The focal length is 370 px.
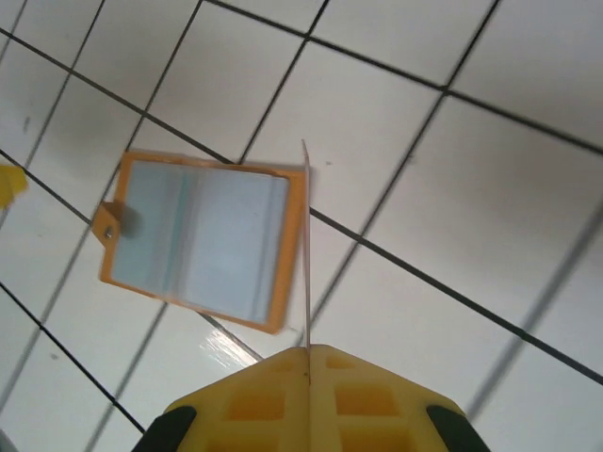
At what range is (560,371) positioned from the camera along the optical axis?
7.26 inches

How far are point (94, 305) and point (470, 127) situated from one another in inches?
11.76

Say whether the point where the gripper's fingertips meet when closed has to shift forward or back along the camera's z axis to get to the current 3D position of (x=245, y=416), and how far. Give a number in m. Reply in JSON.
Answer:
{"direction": "back", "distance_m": 0.022}

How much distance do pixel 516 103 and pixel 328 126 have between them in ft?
0.351

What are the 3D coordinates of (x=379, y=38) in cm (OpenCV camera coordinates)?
(4.9, -12.0, 23.1)

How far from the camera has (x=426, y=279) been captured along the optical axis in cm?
21.0

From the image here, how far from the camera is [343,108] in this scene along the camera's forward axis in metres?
0.236

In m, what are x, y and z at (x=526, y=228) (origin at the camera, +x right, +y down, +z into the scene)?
(0.119, -0.001, 0.195)

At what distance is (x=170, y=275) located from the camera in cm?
26.2

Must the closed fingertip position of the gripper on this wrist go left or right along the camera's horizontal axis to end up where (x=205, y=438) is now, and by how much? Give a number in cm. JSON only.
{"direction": "left", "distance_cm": 1.7}

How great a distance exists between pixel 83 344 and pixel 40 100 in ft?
0.736

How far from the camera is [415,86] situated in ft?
0.725

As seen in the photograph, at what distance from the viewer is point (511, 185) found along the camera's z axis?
19.9cm

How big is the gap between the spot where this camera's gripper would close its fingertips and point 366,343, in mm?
135

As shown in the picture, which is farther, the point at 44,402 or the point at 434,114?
the point at 44,402

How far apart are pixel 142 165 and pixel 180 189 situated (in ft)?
0.147

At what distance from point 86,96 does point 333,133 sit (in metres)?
0.228

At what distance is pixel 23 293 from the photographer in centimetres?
32.5

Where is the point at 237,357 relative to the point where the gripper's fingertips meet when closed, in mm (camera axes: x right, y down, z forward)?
(-44, 50, 154)

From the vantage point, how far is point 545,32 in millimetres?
199

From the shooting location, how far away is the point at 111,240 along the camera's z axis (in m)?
0.266

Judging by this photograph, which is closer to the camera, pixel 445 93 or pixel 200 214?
pixel 445 93

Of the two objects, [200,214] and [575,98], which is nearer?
[575,98]

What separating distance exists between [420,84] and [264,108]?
0.103 meters

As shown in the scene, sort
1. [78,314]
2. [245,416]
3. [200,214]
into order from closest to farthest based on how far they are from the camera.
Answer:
[245,416] < [200,214] < [78,314]

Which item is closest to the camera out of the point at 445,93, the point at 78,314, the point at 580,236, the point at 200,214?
the point at 580,236

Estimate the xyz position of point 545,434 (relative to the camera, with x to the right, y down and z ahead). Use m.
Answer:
(0.122, 0.102, 0.184)
